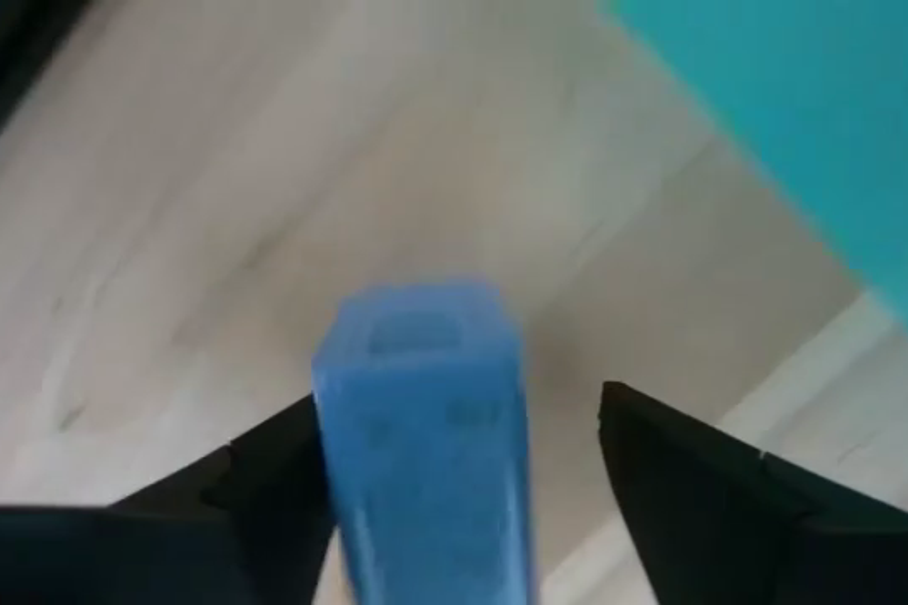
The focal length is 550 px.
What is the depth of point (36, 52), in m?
0.100
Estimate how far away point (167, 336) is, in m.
0.114
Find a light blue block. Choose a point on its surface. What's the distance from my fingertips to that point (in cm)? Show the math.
Where the fingertips would meet: at (474, 403), depth ≈ 11.0 cm
Light blue block: at (416, 360), depth ≈ 7.1 cm
Ahead = object depth − fingertip depth = 7.1 − 11.0 = -3.9 cm
Right of the fingertips ≈ -1.1 cm
Down from the fingertips ≈ -1.2 cm
Distance = √(ahead² + right² + down²) = √((-3.9)² + (-1.1)² + (-1.2)²) = 4.2 cm
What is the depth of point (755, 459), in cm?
7.1
